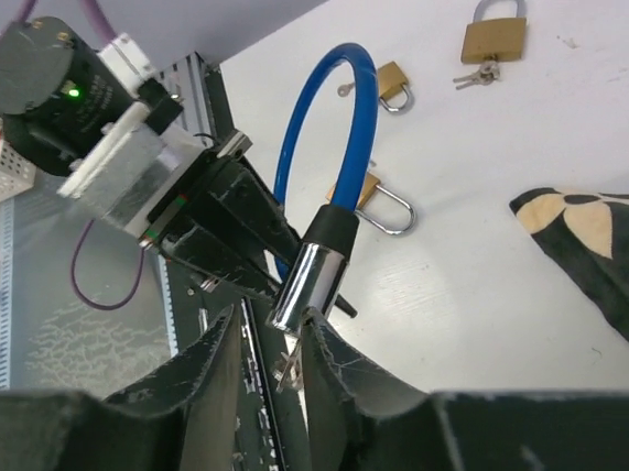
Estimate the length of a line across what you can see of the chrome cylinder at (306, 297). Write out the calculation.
Real span ≈ 3.9 cm
Edge pixels: (290, 333), (329, 248)
Span in the image = √((329 − 290)² + (333 − 248)²) = 94 px
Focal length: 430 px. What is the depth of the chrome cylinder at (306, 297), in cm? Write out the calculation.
Distance = focal length × real span ÷ span in the image = 430 × 3.9 ÷ 94 = 17.8 cm
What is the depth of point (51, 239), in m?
0.789
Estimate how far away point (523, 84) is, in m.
0.505
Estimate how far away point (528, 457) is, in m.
0.032
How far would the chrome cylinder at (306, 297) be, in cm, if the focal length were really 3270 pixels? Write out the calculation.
Distance = focal length × real span ÷ span in the image = 3270 × 3.9 ÷ 94 = 135.7 cm
